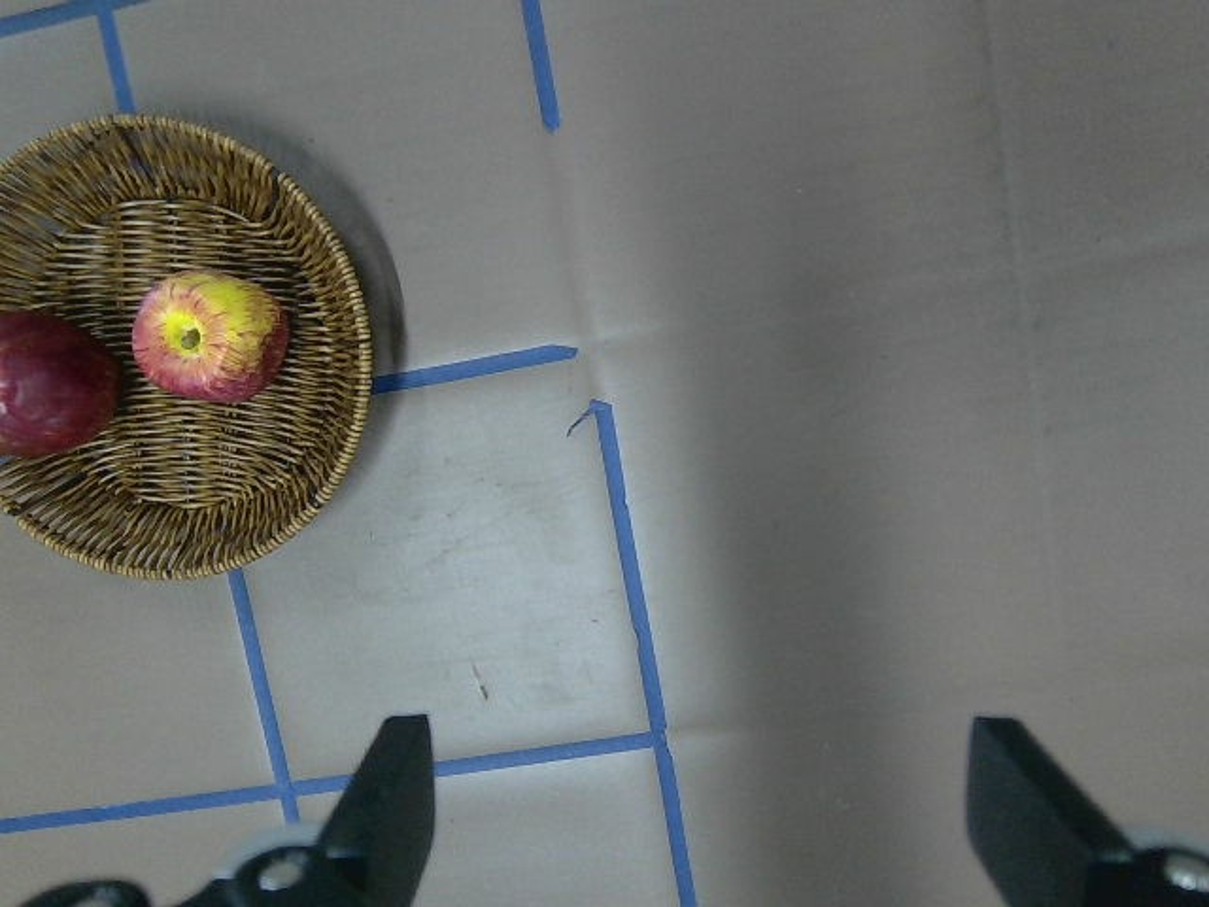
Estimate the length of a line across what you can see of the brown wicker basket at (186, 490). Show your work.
True size ≈ 24.8 cm
Edge pixels: (186, 123), (186, 577)
Size in pixels = 577 - 123 = 454 px
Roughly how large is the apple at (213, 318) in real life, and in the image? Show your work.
True size ≈ 6.6 cm
Edge pixels: (194, 397), (225, 274)
Size in pixels = √((225 - 194)² + (397 - 274)²) = 127 px
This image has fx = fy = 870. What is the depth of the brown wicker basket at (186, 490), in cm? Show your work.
Distance = focal length × true size / size in pixels = 870 × 24.8 / 454 = 47.5 cm
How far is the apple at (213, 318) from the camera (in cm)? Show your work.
Distance = focal length × true size / size in pixels = 870 × 6.6 / 127 = 45.2 cm
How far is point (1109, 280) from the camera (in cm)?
48.0
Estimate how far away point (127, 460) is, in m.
0.521
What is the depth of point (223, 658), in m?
0.538
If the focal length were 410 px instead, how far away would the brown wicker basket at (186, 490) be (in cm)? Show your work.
Distance = focal length × true size / size in pixels = 410 × 24.8 / 454 = 22.4 cm
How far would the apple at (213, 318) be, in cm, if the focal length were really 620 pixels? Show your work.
Distance = focal length × true size / size in pixels = 620 × 6.6 / 127 = 32.2 cm
